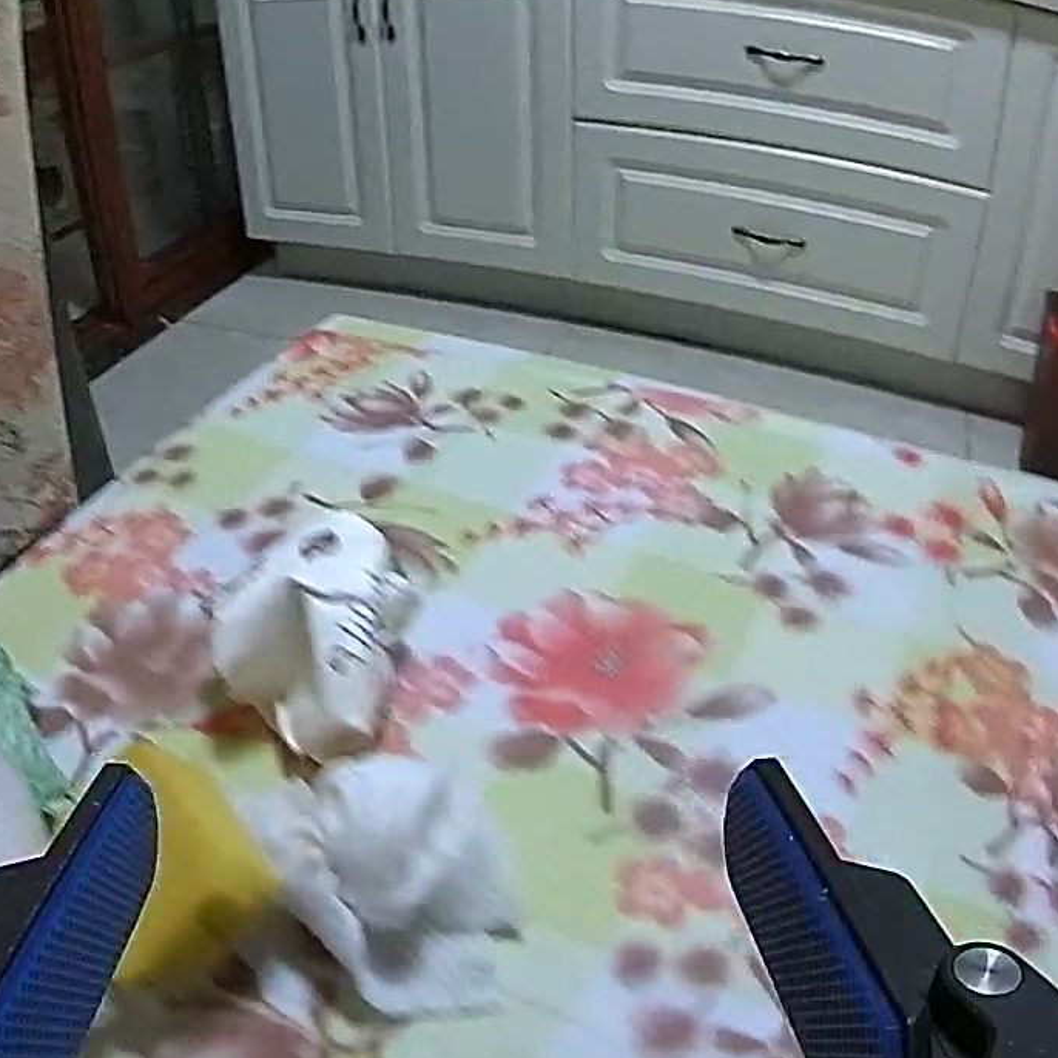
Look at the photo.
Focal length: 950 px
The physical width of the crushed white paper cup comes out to 6.0 centimetres.
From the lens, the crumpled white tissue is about 23.8 centimetres away.
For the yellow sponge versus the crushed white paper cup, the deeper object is the crushed white paper cup.
